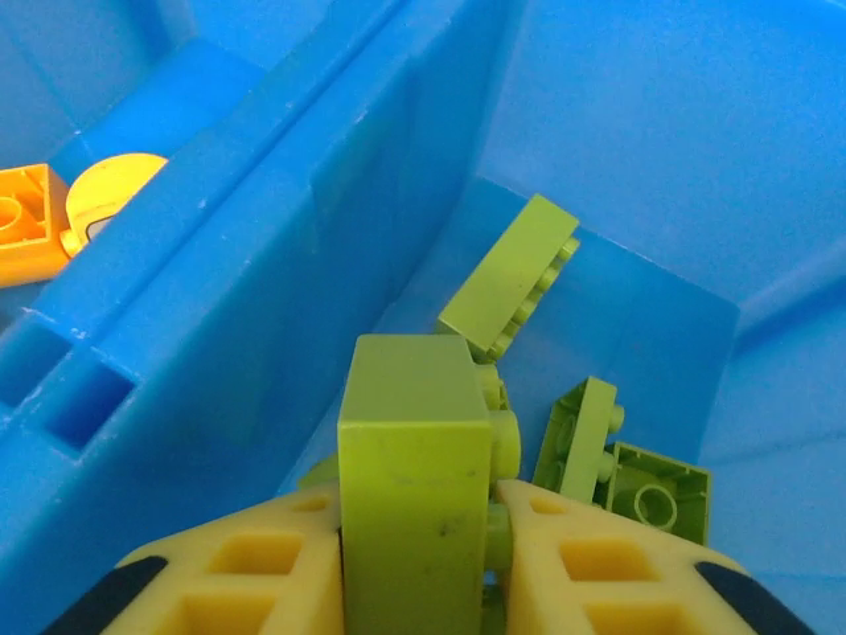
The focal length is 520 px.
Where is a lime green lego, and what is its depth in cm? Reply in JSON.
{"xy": [411, 463], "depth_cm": 6.7}
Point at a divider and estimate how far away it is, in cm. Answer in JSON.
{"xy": [265, 252], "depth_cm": 8.3}
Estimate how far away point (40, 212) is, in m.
0.170
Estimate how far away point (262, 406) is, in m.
0.116
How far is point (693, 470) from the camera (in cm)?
16.1
